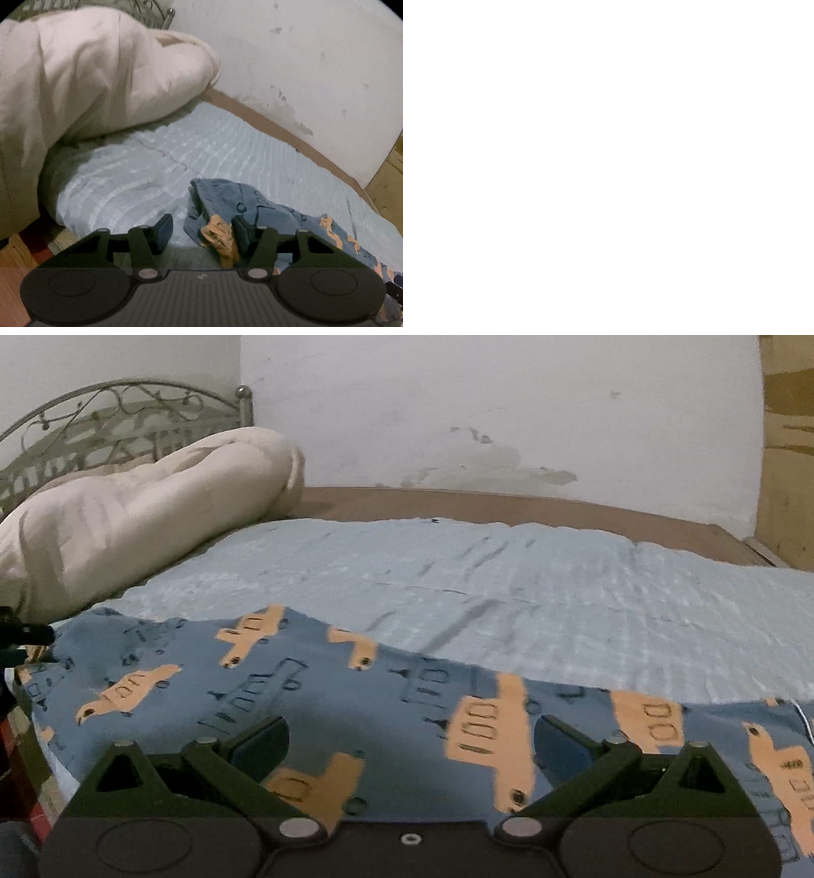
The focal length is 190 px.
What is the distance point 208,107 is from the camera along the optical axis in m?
0.597

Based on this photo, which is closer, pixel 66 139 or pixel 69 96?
pixel 69 96

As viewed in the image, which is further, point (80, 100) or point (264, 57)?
point (264, 57)

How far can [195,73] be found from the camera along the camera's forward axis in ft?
1.265

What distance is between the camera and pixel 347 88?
3.309ft

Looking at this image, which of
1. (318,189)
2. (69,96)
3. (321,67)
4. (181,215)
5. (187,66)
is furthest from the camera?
(321,67)

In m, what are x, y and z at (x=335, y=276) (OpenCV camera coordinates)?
(0.047, 0.037, 0.047)

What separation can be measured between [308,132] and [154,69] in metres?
1.373

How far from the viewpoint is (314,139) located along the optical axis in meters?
1.288

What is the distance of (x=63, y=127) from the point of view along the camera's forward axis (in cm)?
12.8

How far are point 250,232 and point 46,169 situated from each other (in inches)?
7.65

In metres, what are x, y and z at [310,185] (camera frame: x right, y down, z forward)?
(0.274, 0.030, 0.428)

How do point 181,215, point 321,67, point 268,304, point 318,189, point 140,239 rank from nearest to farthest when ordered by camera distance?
1. point 268,304
2. point 140,239
3. point 181,215
4. point 318,189
5. point 321,67

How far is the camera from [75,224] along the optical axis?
0.130 meters

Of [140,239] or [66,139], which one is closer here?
[140,239]

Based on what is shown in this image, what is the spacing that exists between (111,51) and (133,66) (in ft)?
0.238

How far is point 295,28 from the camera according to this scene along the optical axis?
38.27 inches

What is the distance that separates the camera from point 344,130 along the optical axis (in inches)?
45.37

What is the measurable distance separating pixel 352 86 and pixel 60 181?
65.98 inches

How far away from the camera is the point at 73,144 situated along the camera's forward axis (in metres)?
0.183

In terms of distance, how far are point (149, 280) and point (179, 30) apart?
181.4 centimetres

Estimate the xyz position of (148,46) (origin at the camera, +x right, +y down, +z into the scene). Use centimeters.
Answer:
(-8.6, -19.8, 23.2)
